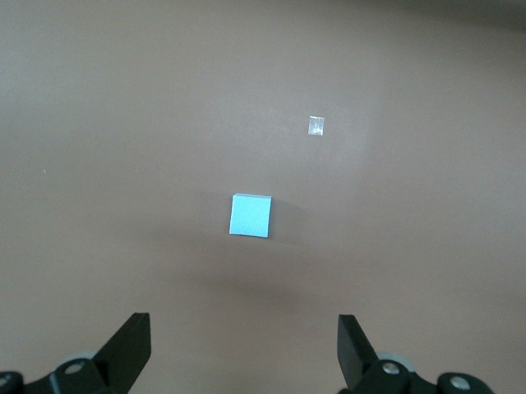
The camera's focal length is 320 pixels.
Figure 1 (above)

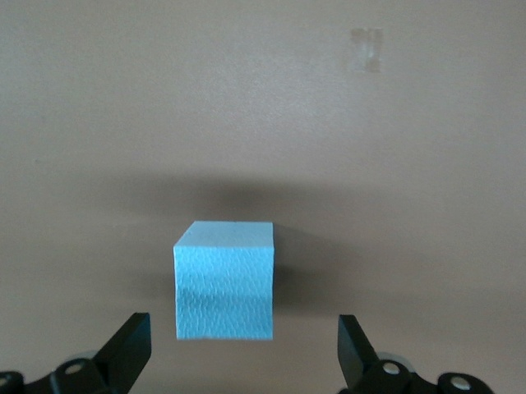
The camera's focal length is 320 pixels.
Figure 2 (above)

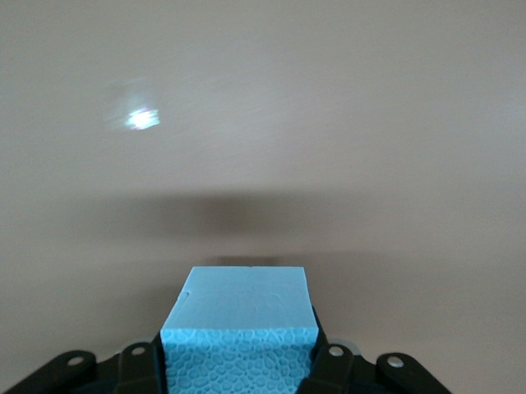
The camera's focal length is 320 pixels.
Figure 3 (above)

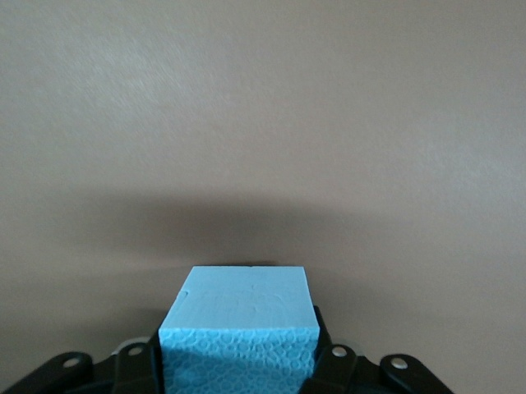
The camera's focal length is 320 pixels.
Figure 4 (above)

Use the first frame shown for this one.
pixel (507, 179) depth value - 21 inches
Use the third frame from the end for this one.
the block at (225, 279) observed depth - 6 inches
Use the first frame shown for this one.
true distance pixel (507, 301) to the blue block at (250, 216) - 19 inches
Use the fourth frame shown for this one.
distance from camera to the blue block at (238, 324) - 5 inches
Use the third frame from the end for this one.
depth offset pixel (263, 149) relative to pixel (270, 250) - 2 inches
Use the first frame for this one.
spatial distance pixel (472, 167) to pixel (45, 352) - 32 inches
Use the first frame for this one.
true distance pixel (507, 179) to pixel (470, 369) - 13 inches
